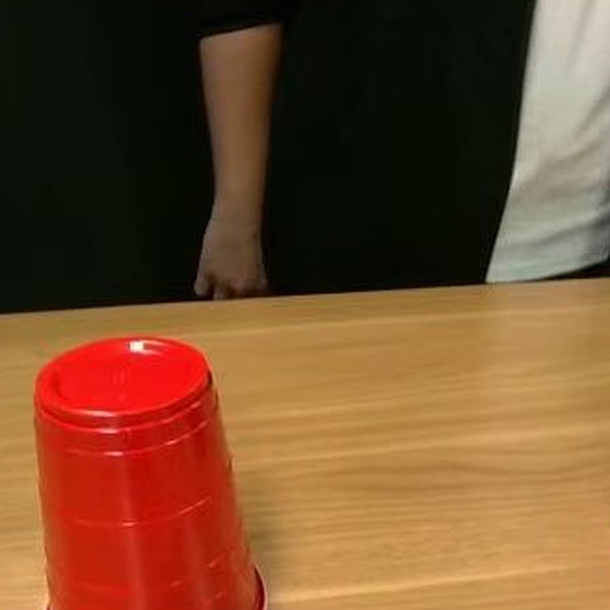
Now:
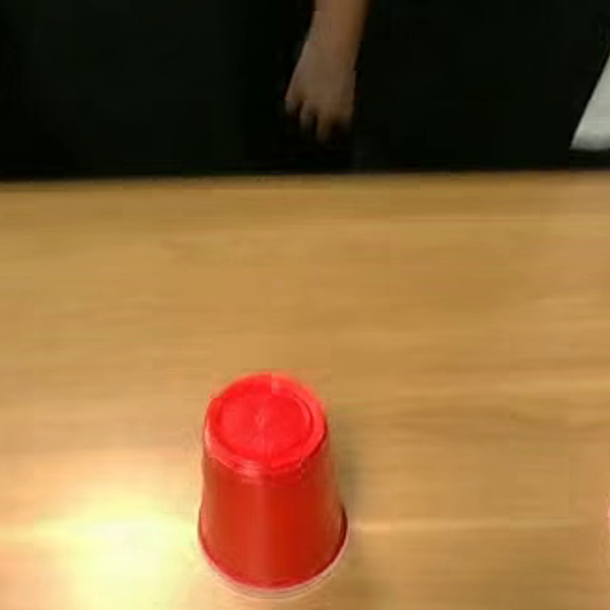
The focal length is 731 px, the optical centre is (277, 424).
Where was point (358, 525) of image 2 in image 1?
[279, 596]
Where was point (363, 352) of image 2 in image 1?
[274, 423]
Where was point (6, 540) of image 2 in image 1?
out of view
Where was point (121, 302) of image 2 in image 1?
out of view
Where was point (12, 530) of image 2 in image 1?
out of view
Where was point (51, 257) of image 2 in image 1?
out of view
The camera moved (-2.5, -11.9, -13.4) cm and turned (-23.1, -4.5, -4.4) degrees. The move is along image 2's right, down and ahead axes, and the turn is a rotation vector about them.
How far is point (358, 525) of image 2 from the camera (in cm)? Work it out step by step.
Same point in image 1: (279, 596)
Lens distortion: small
With the camera's turn undone = (279, 596) rotated by (23.1, 4.5, 4.4) degrees = (335, 299)
Disparity in y = 299 - 525 = -226 px
Pixels from centre = 299 - 424 = -125 px
Depth = (focal length × move down - pixels from centre × move ahead) / disparity = (731 × (-11.9) - (-125) × (-13.4)) / (-226) = (-8698.9 - 1675) / (-226) = -10373.9 / (-226) = 45.9 cm
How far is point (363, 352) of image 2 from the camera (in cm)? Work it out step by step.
Same point in image 1: (274, 423)
Lens distortion: small
With the camera's turn undone = (274, 423) rotated by (23.1, 4.5, 4.4) degrees = (347, 113)
Disparity in y = 113 - 352 = -239 px
Pixels from centre = 113 - 424 = -311 px
Depth = (focal length × move down - pixels from centre × move ahead) / disparity = (731 × (-11.9) - (-311) × (-13.4)) / (-239) = (-8698.9 - 4167.4) / (-239) = -12866.3 / (-239) = 53.8 cm
